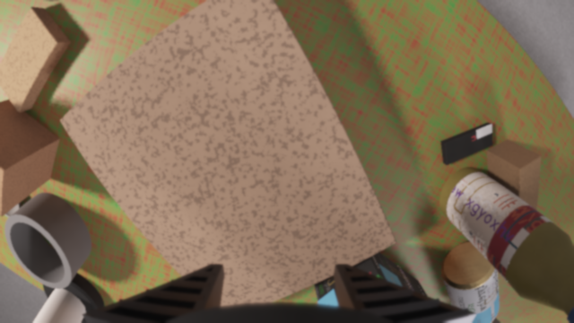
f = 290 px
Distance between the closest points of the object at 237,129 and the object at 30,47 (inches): 2.1in
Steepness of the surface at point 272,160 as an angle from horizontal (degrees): 0°
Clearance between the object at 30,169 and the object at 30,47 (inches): 0.3in
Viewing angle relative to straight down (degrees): 21°
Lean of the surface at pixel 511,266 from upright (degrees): 0°
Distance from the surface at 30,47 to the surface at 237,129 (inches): 7.9in
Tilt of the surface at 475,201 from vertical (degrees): 0°
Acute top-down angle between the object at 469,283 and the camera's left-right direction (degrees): 58°
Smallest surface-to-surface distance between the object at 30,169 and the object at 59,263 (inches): 0.7in
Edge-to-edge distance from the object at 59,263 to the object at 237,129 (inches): 3.6in
